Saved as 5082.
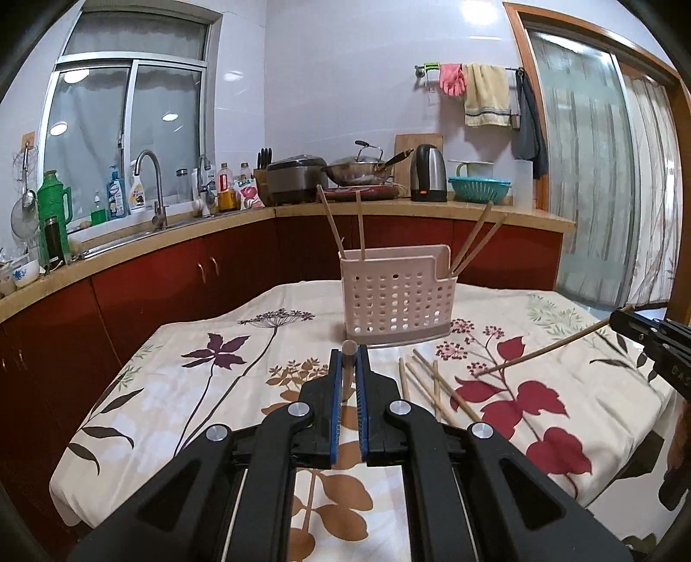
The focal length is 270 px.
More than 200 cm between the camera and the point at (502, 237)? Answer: no
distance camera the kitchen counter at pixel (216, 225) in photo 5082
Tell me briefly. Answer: 81.8 cm, roughly.
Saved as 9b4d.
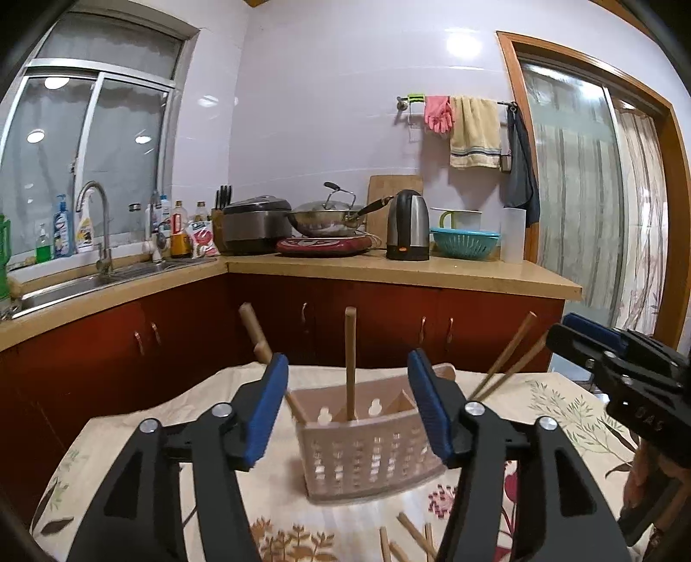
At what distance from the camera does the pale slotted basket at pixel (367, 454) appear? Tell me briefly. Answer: The camera is 22.5 cm from the pale slotted basket at pixel (367, 454).
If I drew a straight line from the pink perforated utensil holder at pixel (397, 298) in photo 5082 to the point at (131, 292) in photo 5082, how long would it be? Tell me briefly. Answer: ~71.0 cm
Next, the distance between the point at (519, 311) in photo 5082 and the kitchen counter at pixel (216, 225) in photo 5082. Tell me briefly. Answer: Close to 93.2 cm.
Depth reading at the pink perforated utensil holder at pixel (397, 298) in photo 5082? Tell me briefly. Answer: That's 39.6 cm.
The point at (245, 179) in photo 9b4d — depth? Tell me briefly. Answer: Roughly 145.8 cm.
